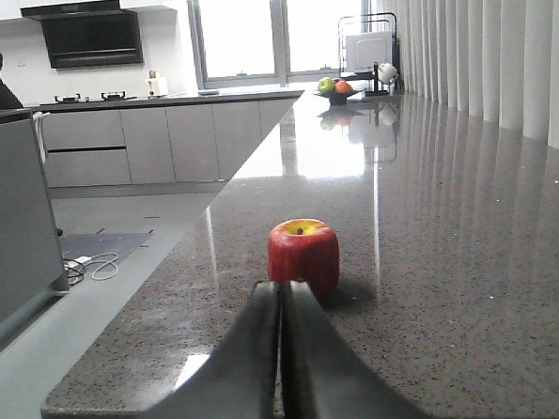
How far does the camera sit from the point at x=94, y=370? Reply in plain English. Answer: That's 0.34m.
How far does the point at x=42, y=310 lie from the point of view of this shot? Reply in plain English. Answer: Roughly 2.26m.
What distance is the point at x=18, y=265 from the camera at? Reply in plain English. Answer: Roughly 2.07m from the viewpoint.
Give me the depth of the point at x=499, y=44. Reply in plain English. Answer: Looks like 1.25m.
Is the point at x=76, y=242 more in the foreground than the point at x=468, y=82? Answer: No.
